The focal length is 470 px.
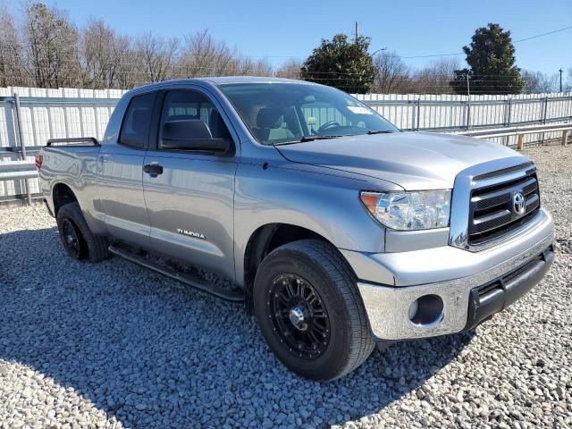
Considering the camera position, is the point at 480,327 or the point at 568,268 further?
the point at 568,268

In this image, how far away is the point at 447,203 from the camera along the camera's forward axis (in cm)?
260

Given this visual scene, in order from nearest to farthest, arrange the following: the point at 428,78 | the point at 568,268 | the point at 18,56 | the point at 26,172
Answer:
the point at 568,268 < the point at 26,172 < the point at 18,56 < the point at 428,78

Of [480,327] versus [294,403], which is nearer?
[294,403]

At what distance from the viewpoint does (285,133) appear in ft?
11.5

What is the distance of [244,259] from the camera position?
3.35 metres

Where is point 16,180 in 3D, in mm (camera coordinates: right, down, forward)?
(-5270, -655, 9258)

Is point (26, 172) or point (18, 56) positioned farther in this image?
point (18, 56)

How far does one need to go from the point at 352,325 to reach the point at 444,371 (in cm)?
90

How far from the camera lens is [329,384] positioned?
9.80ft

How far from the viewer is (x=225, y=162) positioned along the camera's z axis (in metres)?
3.37

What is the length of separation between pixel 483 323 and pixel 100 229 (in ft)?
12.8

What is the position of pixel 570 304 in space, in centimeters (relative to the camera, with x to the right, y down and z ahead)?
(239, 76, 398)

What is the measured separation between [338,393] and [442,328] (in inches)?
30.9

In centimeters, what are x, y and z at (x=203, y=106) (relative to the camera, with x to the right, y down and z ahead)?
(-67, -87, 382)

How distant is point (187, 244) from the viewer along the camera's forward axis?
3822mm

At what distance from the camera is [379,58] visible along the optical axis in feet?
154

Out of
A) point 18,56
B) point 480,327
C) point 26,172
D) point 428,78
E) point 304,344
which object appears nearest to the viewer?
point 304,344

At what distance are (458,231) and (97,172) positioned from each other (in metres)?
3.63

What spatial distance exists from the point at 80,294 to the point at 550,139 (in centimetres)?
2135

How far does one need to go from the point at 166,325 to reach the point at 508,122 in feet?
63.6

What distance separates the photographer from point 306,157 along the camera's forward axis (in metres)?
2.99

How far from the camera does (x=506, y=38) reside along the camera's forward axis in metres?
41.8
